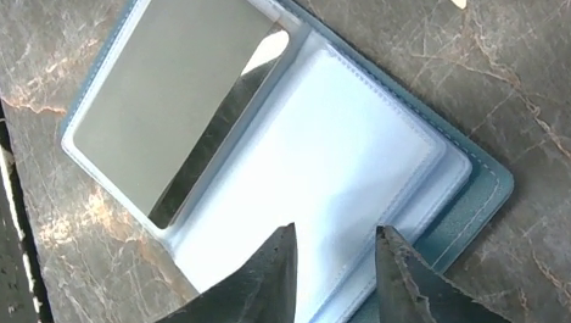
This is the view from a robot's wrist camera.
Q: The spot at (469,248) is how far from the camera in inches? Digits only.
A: 6.0
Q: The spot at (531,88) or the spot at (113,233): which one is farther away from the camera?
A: spot at (113,233)
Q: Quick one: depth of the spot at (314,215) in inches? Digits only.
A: 6.6
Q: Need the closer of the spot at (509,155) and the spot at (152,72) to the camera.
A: spot at (509,155)
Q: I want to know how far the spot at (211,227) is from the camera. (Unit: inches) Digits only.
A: 7.4
